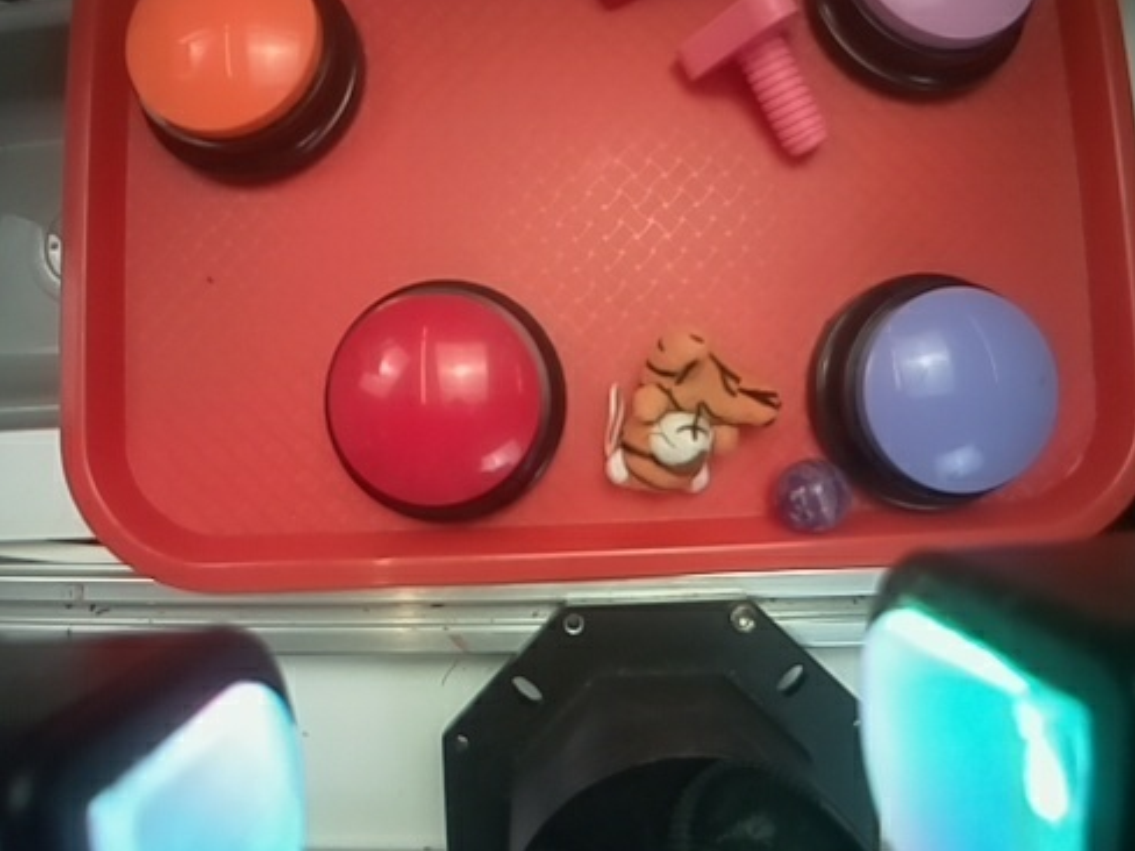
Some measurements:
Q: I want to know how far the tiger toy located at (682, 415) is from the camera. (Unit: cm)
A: The distance between the lens and the tiger toy located at (682, 415) is 25.5 cm.
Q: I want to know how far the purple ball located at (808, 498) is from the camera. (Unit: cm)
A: The distance between the lens and the purple ball located at (808, 498) is 26.3 cm.
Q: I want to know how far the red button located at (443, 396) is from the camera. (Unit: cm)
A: The distance between the lens and the red button located at (443, 396) is 24.5 cm.
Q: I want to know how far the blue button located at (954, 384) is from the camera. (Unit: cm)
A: The distance between the lens and the blue button located at (954, 384) is 25.6 cm.
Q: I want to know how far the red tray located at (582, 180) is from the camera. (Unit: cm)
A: The distance between the lens and the red tray located at (582, 180) is 28.2 cm.
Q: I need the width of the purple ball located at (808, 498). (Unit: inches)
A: A grasp on the purple ball located at (808, 498) requires a jaw opening of about 1.0 in.
